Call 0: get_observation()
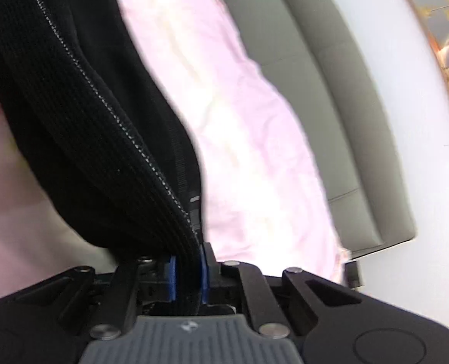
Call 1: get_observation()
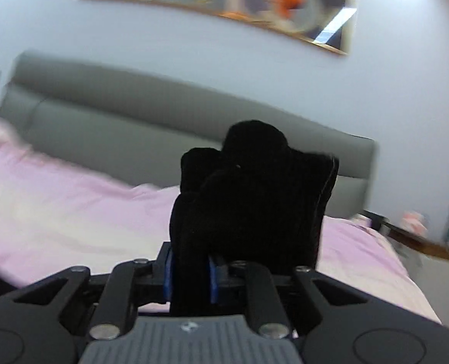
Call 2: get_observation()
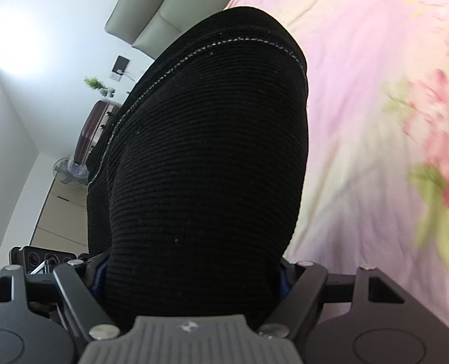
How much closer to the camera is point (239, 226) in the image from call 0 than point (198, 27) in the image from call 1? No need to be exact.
78 cm
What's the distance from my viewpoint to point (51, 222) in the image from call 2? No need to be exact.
279 cm
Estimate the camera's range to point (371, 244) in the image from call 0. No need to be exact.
116 cm
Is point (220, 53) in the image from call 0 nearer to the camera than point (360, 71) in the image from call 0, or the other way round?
point (220, 53) in the image from call 0
